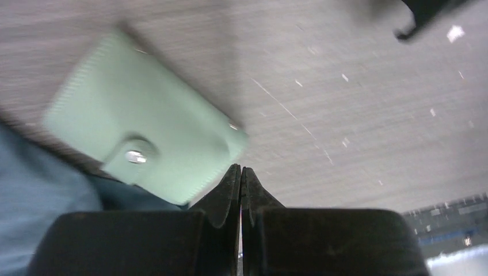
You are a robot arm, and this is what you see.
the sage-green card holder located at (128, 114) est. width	0.119 m
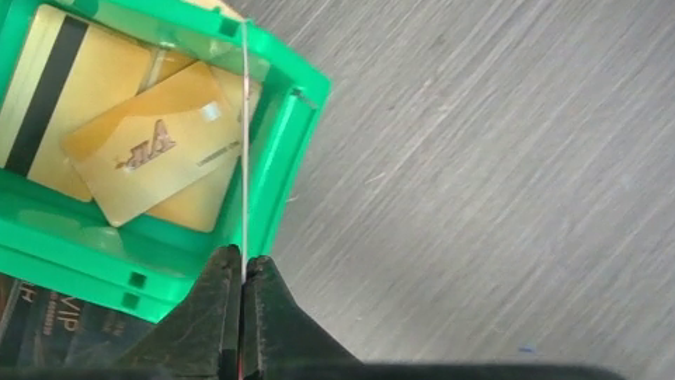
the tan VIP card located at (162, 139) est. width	0.052 m
